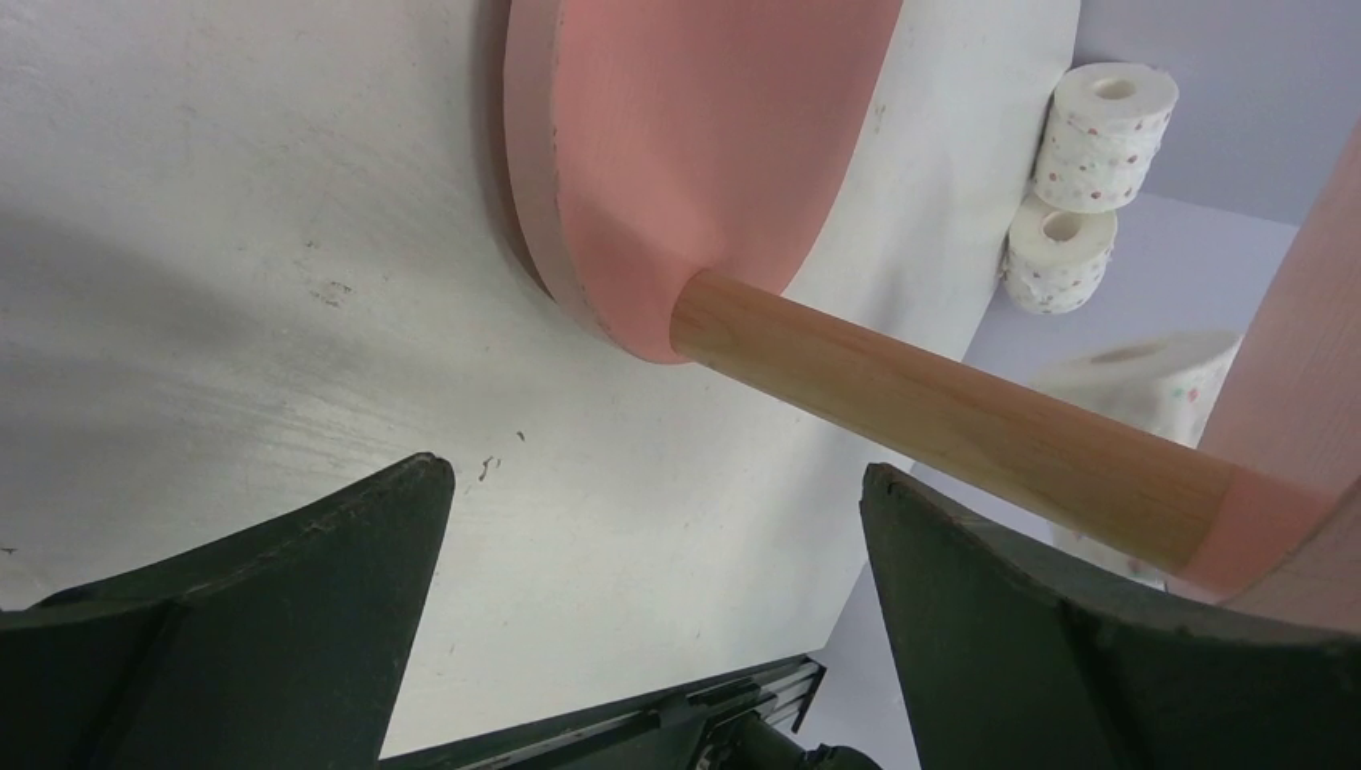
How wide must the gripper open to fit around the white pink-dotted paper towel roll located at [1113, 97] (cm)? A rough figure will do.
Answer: Close to 11 cm.
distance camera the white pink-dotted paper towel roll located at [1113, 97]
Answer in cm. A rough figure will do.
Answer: It's roughly 71 cm from the lens.
